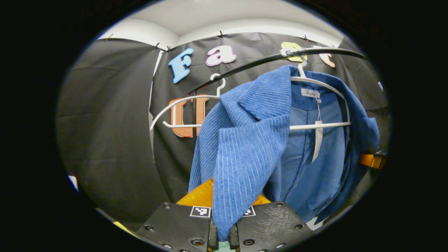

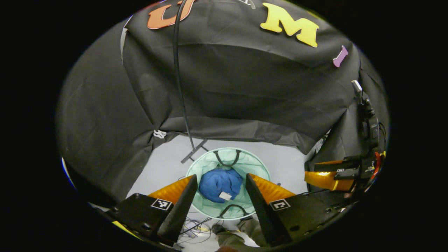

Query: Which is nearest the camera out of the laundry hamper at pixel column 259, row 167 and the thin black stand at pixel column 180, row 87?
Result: the thin black stand
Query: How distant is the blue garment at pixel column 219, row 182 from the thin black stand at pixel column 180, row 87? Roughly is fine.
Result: 608 mm
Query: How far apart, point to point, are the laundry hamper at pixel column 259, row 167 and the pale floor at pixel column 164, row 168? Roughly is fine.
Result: 802 mm
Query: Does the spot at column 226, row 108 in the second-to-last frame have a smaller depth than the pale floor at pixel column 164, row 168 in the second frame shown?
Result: yes
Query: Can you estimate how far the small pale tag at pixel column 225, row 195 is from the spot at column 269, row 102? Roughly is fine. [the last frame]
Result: 714 mm
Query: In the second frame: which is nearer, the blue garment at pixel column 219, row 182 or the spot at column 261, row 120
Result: the blue garment at pixel column 219, row 182
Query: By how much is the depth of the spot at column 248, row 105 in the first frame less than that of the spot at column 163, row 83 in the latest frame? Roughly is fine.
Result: 471 mm
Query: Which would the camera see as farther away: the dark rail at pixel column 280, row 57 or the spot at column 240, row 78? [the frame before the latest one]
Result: the spot at column 240, row 78
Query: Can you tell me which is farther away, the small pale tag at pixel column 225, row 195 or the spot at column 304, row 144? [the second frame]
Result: the spot at column 304, row 144
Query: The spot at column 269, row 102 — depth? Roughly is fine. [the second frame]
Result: 673 mm
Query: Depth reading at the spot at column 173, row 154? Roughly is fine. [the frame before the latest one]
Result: 719 mm
